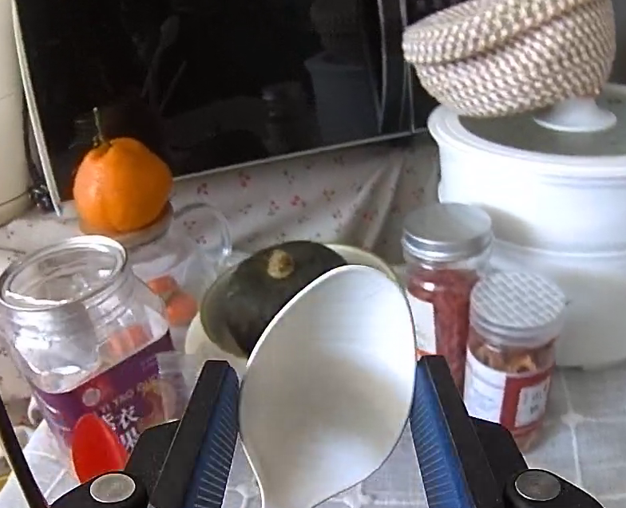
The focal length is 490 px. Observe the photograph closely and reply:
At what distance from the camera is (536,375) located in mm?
336

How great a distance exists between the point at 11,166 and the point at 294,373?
0.593m

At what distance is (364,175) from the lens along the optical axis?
26.36 inches

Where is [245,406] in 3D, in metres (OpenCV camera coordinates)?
(-0.015, 0.034, 0.127)

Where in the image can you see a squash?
(273, 290)

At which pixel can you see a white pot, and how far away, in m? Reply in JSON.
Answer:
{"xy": [577, 219], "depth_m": 0.362}

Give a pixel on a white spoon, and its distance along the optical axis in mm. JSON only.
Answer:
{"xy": [324, 395], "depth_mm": 129}

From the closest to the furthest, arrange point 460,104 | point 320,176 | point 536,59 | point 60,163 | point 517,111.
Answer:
1. point 536,59
2. point 517,111
3. point 460,104
4. point 60,163
5. point 320,176

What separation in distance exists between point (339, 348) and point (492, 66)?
0.327 metres

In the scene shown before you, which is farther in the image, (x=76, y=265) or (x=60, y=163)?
(x=60, y=163)

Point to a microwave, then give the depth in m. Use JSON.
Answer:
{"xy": [235, 29], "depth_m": 0.523}

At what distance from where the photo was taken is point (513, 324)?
0.321 m

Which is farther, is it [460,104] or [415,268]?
[460,104]

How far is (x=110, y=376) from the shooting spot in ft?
1.080

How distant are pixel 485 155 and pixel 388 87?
22.9cm

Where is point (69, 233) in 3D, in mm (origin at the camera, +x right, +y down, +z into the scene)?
(-257, -19, 585)

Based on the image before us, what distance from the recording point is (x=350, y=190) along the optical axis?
67.2 centimetres

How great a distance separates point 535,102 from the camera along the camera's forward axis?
1.273 ft

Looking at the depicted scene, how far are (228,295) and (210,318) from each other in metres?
0.022

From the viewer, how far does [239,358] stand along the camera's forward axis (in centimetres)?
39.2

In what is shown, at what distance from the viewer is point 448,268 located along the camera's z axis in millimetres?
363
